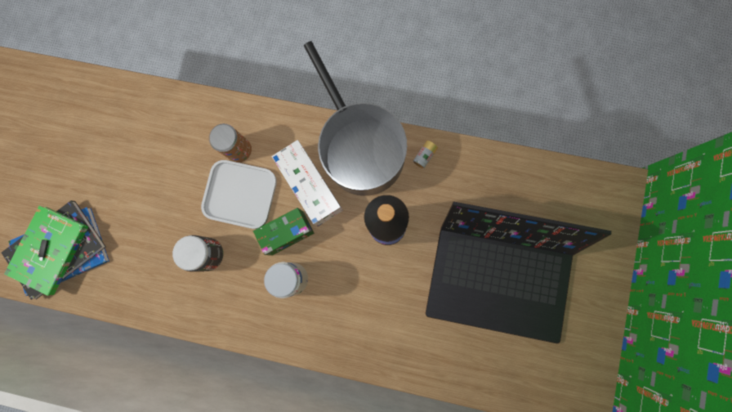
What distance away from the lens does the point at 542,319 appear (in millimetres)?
1111

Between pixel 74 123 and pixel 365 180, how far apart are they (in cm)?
77.1

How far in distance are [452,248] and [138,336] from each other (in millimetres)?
878

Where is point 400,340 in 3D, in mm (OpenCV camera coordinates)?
(82, 316, 1134)

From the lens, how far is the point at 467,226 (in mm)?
1082

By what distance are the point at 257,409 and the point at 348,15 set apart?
167.6 centimetres

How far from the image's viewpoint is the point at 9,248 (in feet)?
3.87

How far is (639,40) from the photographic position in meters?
2.00

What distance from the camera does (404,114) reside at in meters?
2.01

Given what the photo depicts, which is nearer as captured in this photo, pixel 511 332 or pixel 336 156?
pixel 511 332

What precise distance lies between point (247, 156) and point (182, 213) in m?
0.22

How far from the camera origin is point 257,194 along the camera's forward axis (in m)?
1.19

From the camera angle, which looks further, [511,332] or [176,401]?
[511,332]

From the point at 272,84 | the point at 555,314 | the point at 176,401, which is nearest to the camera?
the point at 176,401

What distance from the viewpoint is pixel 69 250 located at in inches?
45.15

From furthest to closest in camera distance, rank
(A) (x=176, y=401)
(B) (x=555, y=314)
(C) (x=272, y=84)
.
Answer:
(C) (x=272, y=84), (B) (x=555, y=314), (A) (x=176, y=401)

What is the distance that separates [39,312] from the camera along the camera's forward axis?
4.389ft

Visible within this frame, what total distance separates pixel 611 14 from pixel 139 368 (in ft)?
7.02

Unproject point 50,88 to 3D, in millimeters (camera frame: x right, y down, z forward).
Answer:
(-828, -308, 1265)

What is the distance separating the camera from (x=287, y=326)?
115.2 cm

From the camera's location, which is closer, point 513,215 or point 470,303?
point 513,215

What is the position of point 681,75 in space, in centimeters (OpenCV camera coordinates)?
(128.9, -53.2, 196.8)

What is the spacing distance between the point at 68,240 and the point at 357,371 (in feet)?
2.48
